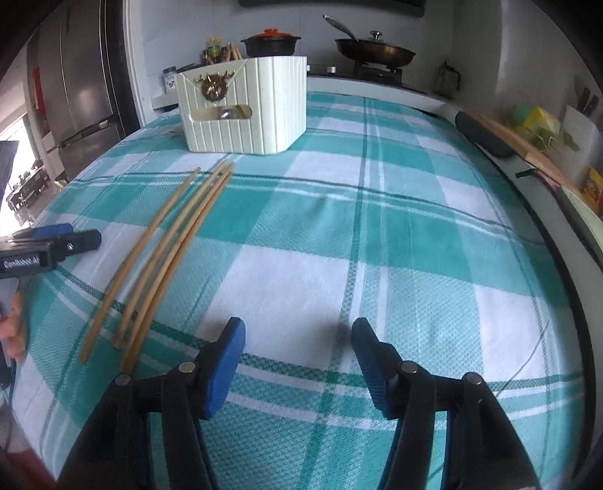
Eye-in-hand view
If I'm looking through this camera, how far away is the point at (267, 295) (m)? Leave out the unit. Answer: 0.138
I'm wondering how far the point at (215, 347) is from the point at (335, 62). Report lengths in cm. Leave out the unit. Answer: 129.1
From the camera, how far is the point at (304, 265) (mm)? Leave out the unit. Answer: 153
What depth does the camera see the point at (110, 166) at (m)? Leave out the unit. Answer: 0.305
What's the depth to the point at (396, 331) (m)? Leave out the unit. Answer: 0.121
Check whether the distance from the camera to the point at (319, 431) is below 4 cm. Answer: no
